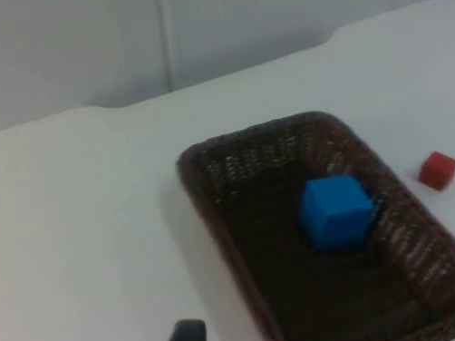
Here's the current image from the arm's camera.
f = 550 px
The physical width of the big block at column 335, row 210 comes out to 0.079 metres.
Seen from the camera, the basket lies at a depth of 0.530 metres.
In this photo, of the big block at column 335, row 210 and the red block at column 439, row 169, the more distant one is the red block.
